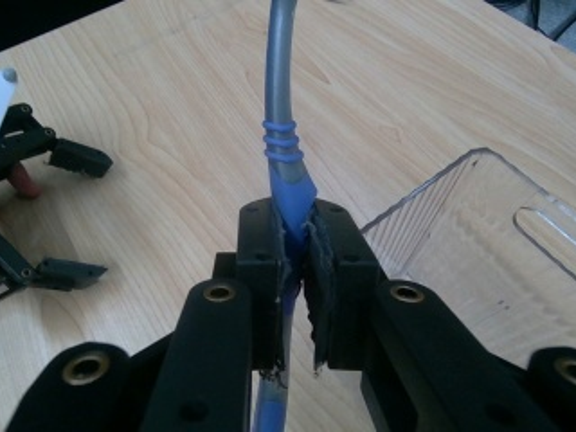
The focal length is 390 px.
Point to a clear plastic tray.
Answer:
(492, 234)

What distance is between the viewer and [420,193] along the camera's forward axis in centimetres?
16.0

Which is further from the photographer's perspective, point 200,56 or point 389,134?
point 200,56

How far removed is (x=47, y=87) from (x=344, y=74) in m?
0.275

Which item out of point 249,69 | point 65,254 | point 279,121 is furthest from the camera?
point 249,69

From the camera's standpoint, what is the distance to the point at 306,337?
0.789 ft

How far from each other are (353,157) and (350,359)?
0.790ft

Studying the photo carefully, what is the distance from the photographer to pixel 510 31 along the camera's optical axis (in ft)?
1.252

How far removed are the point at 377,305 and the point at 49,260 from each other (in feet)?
0.699

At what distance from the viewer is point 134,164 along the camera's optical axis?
30.3cm

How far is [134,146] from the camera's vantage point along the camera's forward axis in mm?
311

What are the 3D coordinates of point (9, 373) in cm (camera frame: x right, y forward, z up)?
(-17.0, 22.3, -9.7)

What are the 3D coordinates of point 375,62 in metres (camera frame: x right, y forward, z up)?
(0.078, 0.362, 0.139)

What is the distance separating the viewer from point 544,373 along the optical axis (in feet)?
0.193

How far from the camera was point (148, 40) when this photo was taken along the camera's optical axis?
378 mm

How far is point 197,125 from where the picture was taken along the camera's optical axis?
0.323m

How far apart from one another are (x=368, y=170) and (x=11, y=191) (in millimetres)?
278

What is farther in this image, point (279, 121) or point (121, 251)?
point (121, 251)
